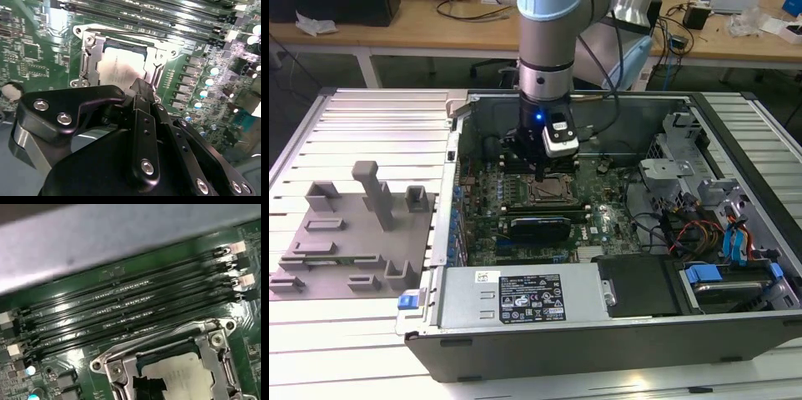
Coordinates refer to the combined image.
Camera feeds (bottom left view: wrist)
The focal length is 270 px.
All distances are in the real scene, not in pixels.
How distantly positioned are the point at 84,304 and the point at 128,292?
0.030m

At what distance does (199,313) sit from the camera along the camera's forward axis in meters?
0.180

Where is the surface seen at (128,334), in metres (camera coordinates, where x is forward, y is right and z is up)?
(0.182, -0.001, -0.022)

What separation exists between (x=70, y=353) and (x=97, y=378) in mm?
25

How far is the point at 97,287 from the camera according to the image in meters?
0.178

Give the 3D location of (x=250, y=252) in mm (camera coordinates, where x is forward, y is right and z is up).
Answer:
(179, 83, 34)

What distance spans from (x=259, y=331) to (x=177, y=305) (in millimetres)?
61

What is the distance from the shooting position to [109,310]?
0.588 feet

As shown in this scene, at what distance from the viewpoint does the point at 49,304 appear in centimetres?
17.8

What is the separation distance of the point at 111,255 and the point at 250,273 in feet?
0.333

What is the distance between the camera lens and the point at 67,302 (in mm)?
178

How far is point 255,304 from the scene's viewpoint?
0.181m

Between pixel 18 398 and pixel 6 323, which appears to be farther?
pixel 18 398

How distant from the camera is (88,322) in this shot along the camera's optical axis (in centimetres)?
18.0

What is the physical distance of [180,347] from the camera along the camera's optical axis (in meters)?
0.178

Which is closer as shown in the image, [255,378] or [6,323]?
[6,323]
